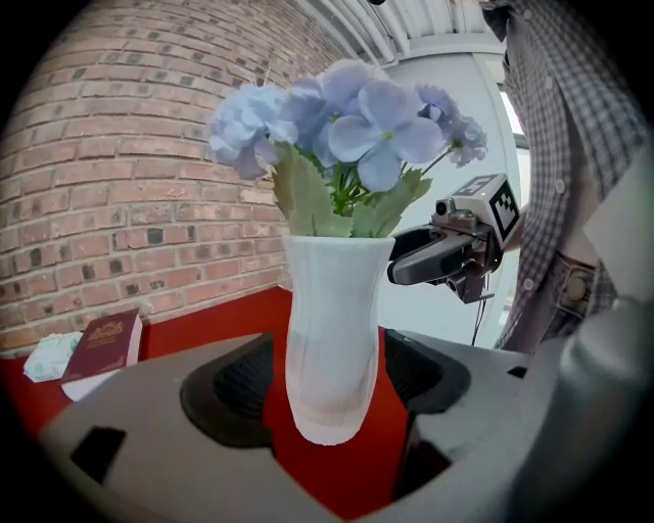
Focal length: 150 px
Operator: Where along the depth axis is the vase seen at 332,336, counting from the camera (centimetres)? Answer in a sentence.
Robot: The distance between the lens and the vase seen at 332,336 is 9.6 cm.
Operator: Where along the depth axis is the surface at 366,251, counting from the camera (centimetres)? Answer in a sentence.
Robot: The distance between the lens and the surface at 366,251 is 8.3 cm.
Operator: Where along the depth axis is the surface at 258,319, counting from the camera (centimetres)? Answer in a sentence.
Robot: The distance between the lens and the surface at 258,319 is 38.7 cm.
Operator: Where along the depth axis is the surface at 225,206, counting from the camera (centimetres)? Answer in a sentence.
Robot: The distance between the lens and the surface at 225,206 is 40.3 cm.
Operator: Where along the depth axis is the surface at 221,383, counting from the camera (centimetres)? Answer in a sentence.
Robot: The distance between the lens and the surface at 221,383 is 4.1 cm.
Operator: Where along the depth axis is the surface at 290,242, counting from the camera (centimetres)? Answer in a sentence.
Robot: The distance between the lens and the surface at 290,242 is 8.9 cm.
